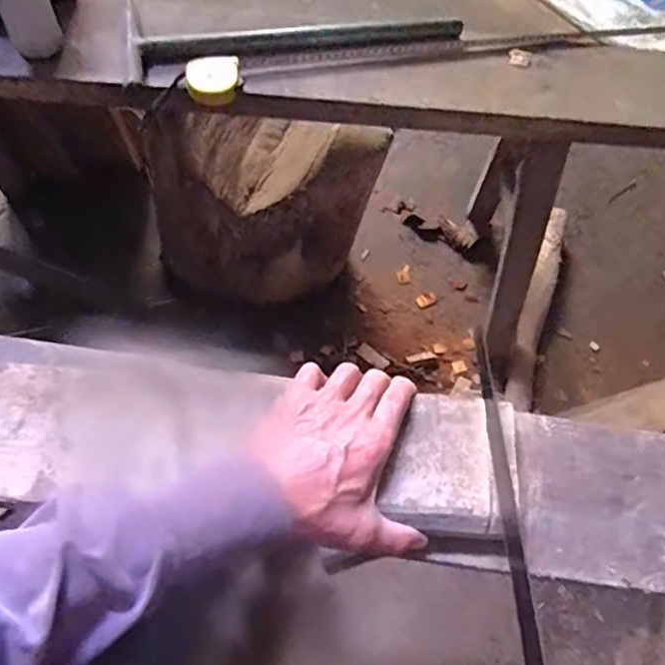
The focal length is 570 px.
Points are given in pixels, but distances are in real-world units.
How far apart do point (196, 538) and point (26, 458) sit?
16.1cm

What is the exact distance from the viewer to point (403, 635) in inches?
32.47

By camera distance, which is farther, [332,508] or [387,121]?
[387,121]

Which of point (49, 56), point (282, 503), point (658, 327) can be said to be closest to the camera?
point (282, 503)

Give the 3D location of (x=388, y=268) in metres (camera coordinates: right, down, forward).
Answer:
(0.114, -0.130, 1.156)

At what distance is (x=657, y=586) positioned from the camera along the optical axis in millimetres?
430

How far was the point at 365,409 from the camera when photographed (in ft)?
1.38

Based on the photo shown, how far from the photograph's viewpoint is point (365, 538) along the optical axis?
384mm

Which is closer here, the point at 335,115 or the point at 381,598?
the point at 335,115

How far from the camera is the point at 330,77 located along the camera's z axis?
0.69 m

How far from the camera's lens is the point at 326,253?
945mm

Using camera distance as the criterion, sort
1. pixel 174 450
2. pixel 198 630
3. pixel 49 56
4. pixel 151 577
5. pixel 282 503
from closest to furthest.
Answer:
pixel 151 577 → pixel 282 503 → pixel 174 450 → pixel 49 56 → pixel 198 630

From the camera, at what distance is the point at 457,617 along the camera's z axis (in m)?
0.82

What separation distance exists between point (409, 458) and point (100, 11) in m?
0.63

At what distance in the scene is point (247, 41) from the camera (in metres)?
0.68

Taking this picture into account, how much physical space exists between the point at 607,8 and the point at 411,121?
1270 mm

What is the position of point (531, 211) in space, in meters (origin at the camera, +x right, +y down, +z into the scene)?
(0.287, -0.174, 0.827)

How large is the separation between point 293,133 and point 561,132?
1.337ft

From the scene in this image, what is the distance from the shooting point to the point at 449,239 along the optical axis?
118.7 cm

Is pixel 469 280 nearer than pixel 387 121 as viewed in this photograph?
No

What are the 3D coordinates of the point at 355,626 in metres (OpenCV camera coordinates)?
(0.035, 0.438, 0.830)

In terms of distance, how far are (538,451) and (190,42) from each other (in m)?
0.57

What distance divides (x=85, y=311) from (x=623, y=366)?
3.255 feet
